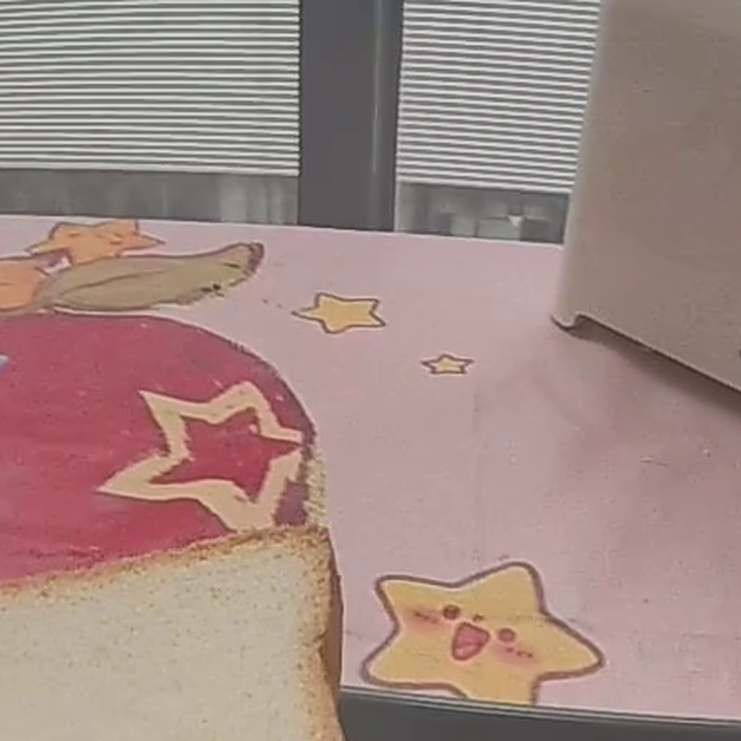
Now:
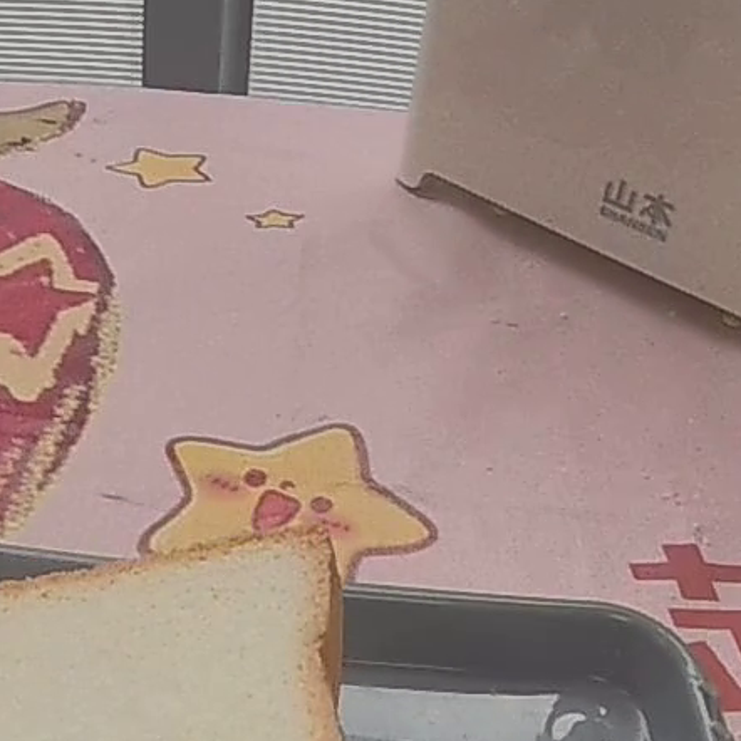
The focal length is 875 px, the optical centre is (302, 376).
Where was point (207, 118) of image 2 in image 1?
[376, 259]
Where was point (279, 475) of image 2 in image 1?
[470, 609]
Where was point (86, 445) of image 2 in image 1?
hidden
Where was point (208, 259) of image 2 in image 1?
[393, 405]
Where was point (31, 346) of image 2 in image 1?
[250, 492]
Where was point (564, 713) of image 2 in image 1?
out of view
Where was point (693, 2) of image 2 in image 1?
out of view
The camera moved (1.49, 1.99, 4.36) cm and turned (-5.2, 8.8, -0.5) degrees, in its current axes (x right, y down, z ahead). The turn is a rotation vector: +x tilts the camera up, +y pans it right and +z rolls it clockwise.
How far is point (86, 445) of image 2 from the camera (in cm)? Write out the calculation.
Same point in image 1: hidden, so can't triangulate
Estimated depth ≈ 20.6 cm
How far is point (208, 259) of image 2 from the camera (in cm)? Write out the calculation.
Same point in image 1: (393, 405)
Lens distortion: small
Corrected for the turn = (393, 405) rotated by (5.2, -8.8, 0.5) degrees = (258, 326)
Parallax in y = 326 − 259 = 67 px
Pixels from centre = 326 − 376 = -50 px
Depth = (focal length × move down − pixels from centre × move ahead) ÷ parallax = (875 × 1.99 − (-50) × 4.36) ÷ 67 = (1741.25 − (-218)) ÷ 67 = 1959.25 ÷ 67 = 29.2 cm
